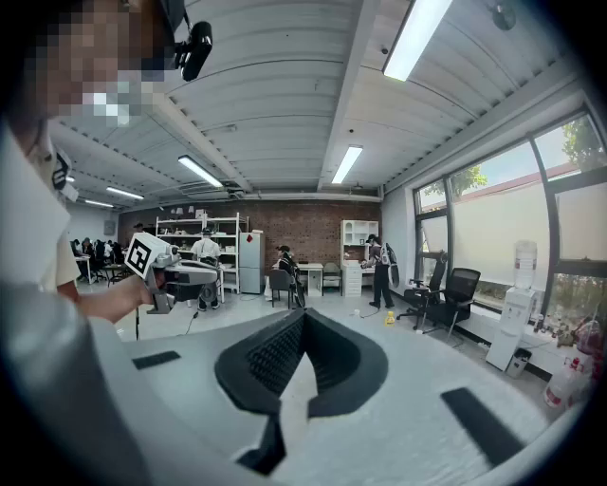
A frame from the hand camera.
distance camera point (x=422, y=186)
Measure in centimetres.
260.7 centimetres
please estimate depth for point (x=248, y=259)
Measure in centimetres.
332.5 centimetres
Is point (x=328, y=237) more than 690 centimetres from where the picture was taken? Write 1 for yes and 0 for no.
0
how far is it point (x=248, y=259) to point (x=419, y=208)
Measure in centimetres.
427.5 centimetres
